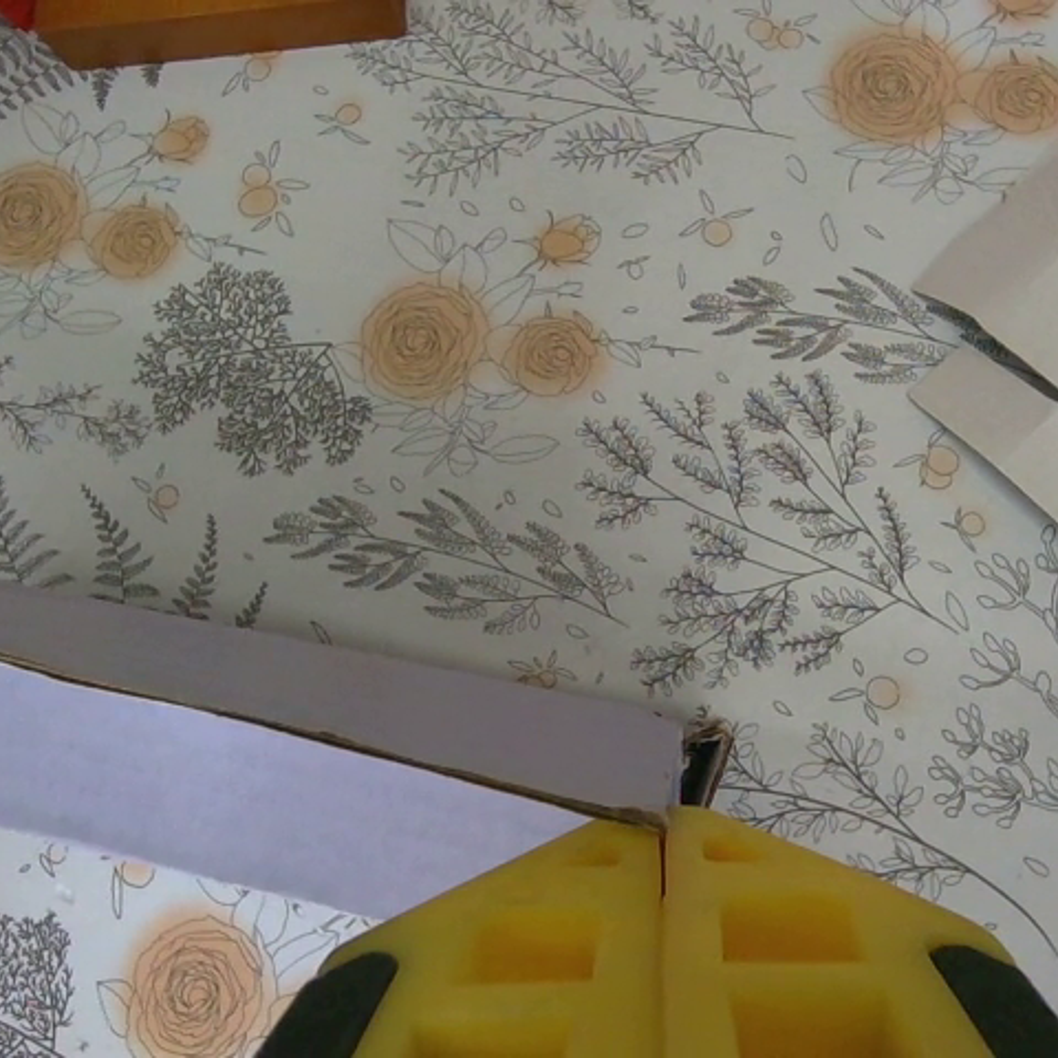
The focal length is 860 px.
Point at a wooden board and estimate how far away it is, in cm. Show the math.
Position in the image: (93, 34)
Edge pixels: (38, 34), (402, 34)
Apparent size = 402 - 38 = 364 px
True size ≈ 11.9 cm
Distance = focal length * true size / apparent size = 860 * 11.9 / 364 = 28.1 cm
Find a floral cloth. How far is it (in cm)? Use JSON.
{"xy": [490, 342], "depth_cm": 26.7}
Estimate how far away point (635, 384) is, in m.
0.261
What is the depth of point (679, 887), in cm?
7.3
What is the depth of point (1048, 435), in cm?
23.5
